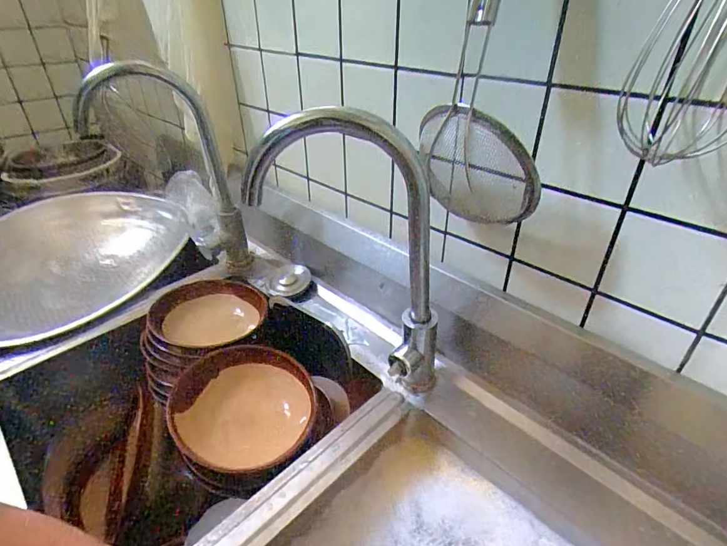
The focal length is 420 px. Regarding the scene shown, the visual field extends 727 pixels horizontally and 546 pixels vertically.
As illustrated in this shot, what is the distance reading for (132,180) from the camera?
1409mm

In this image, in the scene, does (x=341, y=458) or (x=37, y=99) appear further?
(x=37, y=99)

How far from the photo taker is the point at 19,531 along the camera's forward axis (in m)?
0.31

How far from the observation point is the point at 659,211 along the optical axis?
0.39m

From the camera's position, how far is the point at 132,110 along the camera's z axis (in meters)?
1.15

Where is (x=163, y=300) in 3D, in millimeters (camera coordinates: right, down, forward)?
(-352, 48, 741)

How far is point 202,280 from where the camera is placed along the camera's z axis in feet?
2.61

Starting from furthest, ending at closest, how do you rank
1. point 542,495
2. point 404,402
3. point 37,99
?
point 37,99, point 404,402, point 542,495

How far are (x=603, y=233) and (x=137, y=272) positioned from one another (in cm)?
94.5

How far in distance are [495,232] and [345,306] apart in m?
0.33

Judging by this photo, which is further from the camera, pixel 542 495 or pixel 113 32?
pixel 113 32

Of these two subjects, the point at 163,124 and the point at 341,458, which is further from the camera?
the point at 163,124

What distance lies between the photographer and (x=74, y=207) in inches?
38.40

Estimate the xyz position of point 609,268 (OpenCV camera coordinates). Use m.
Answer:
(0.262, -0.004, 0.448)

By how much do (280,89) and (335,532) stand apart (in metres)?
0.73

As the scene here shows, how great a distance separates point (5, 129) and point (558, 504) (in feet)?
5.63

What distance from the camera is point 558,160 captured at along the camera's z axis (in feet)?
1.45

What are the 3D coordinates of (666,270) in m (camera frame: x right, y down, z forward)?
(0.293, -0.002, 0.407)

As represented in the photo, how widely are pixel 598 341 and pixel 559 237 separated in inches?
5.05

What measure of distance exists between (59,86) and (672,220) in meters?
1.67

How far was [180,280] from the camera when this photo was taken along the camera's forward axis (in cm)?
79.2

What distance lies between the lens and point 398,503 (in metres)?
0.51

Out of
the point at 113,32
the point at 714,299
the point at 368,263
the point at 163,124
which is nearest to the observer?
the point at 714,299
